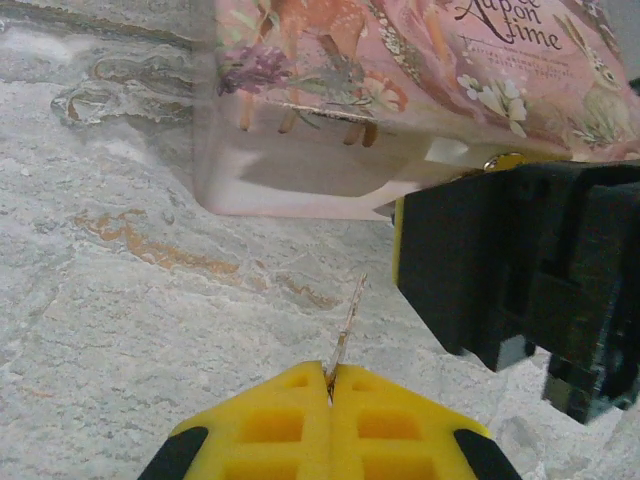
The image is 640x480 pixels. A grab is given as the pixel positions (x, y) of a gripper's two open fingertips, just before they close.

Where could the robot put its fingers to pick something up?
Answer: [[322, 326], [358, 343]]

